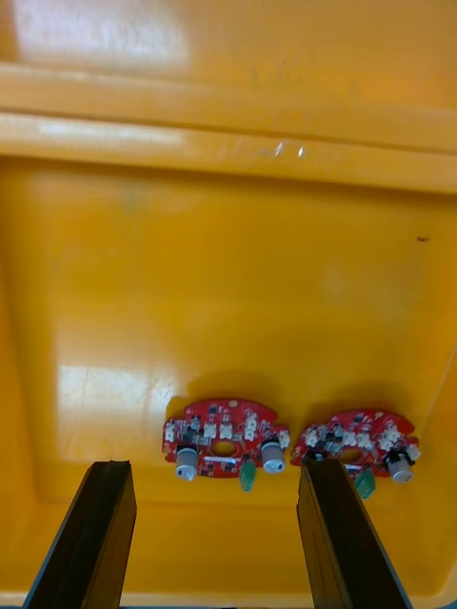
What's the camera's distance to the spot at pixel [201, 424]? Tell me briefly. Looks like 0.262 metres.
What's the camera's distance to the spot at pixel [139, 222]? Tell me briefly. Looks like 0.217 metres.
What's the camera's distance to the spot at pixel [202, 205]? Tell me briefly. Looks like 0.214 metres.
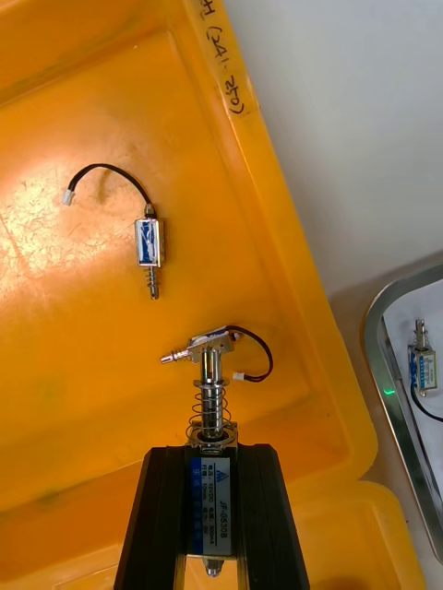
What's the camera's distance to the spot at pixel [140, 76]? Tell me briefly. Looks like 0.222 metres.
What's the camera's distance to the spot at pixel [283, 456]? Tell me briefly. Looks like 0.234 metres.
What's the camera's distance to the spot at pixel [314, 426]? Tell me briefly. Looks like 0.249 metres.
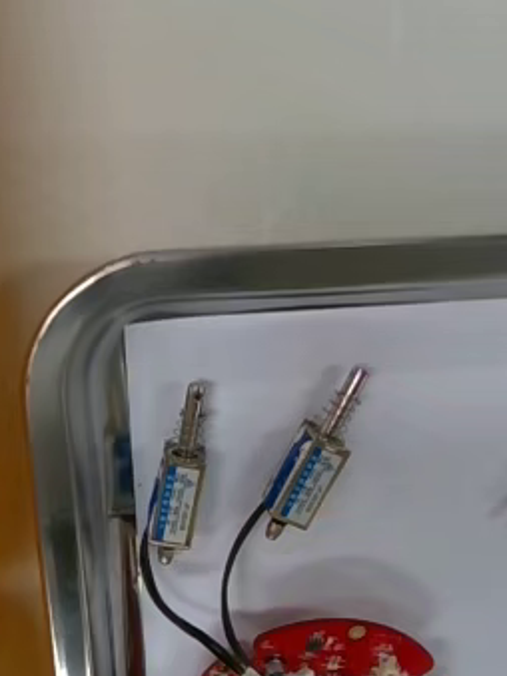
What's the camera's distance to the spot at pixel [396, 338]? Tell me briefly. Looks like 0.253 metres.
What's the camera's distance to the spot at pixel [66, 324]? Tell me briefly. Looks like 0.203 metres.
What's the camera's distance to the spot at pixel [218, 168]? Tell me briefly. Looks like 0.231 metres.
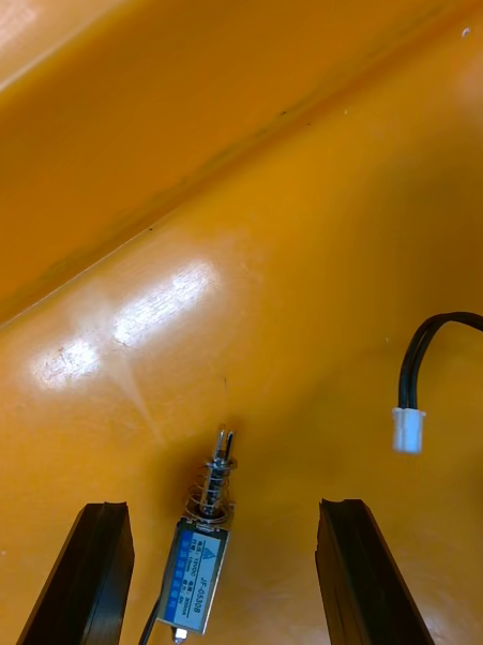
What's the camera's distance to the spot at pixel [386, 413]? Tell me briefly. Looks like 0.117 metres.
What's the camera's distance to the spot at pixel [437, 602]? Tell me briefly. Looks like 0.119 metres.
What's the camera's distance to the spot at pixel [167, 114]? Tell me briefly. Looks like 0.078 metres.
